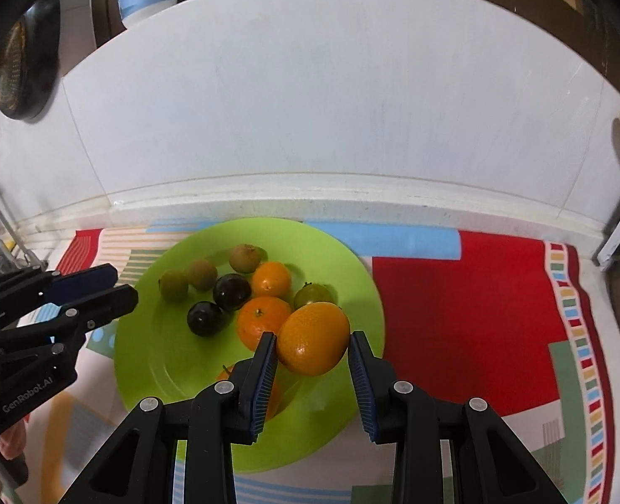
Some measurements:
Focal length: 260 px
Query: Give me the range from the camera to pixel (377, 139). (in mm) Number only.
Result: 198
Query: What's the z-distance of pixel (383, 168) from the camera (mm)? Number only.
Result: 218
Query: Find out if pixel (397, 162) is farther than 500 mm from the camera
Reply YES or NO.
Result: NO.
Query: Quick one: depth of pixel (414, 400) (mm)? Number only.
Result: 63
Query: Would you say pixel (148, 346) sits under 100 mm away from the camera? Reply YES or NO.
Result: NO.
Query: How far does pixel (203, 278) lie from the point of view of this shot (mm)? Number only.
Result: 202
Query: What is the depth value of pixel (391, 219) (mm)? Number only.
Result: 236
